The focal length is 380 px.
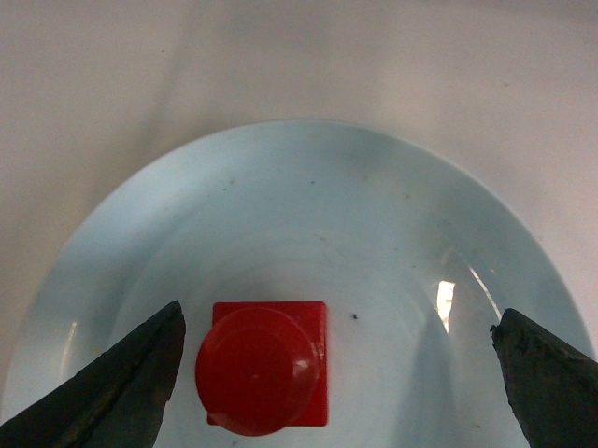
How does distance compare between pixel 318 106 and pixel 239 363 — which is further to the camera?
pixel 318 106

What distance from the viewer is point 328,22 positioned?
0.168 meters

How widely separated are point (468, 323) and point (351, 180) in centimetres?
6.6

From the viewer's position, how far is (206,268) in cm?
14.0

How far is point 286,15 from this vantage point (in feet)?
0.558

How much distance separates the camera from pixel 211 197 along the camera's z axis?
0.145 m

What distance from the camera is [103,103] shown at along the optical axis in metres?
0.165

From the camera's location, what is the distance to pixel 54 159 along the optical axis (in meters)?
0.159

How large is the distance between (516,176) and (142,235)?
14.4cm

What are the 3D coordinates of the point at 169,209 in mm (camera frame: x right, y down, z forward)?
(-51, -9, 143)

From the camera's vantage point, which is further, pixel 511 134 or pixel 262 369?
pixel 511 134

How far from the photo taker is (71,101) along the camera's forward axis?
16.6 cm

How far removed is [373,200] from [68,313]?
11.7 cm

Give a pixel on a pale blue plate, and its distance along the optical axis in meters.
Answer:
(374, 215), 0.140 meters

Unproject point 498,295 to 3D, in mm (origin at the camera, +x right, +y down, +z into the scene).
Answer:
(67, 22, 129)

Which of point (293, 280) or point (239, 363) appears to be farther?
point (293, 280)

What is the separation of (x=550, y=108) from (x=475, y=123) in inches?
1.25

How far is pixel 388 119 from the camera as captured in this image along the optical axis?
0.153 meters
